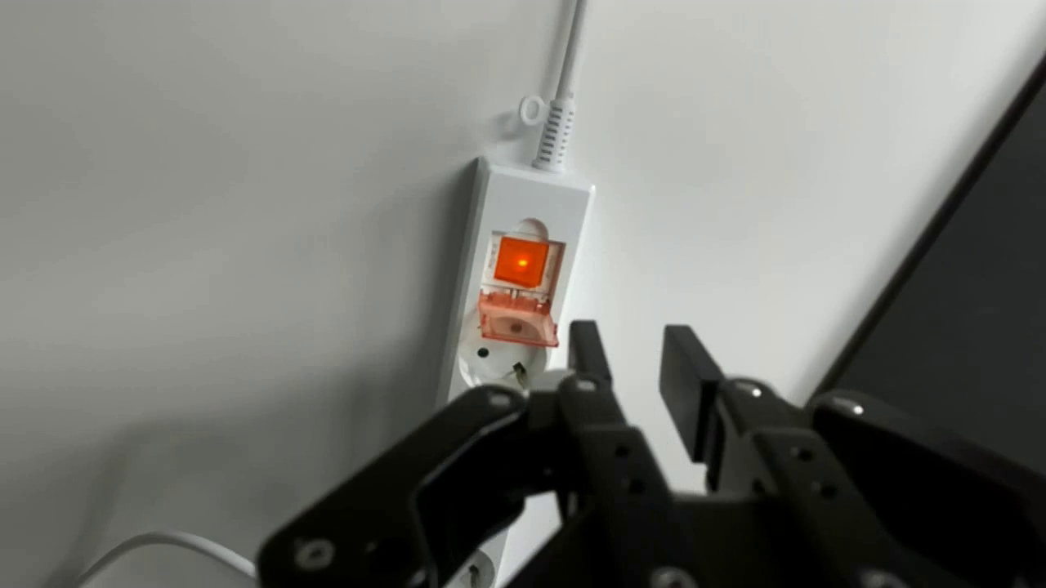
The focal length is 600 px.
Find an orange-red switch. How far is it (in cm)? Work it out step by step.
Location: (520, 254)
Endpoints: (497, 256), (545, 266)
Size in pixels = √((545 - 497)² + (266 - 256)²) = 49 px
Actual size ≈ 2.1 cm
Depth = focal length · actual size / size in pixels = 600 · 2.1 / 49 = 25.7 cm
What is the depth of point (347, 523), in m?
0.087
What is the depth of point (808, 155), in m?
0.301
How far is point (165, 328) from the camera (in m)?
0.287
